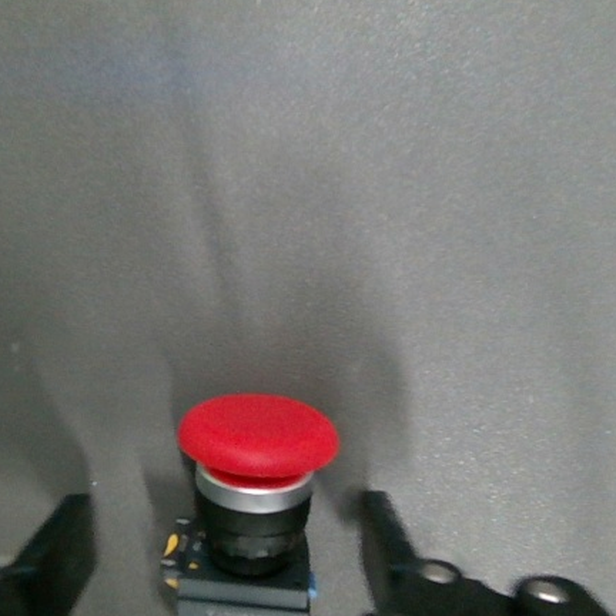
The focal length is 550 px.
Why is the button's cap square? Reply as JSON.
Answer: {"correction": "The button's cap is round, not square."}
How far away does the red button at (248, 509) sit from the point where this was shot in mm? Answer in a sentence.
Answer: The red button at (248, 509) sits about 127 mm away.
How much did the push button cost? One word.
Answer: Unknown
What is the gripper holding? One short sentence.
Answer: It doesn't appear to be holding anything; the push button sits between its open fingers.
